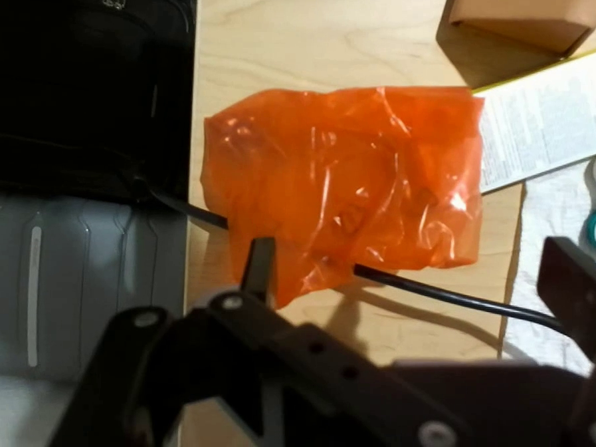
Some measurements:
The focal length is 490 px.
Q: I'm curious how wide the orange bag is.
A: 9.7cm.
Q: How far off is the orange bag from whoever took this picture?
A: 23.2cm.
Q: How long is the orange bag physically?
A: 14.8cm.
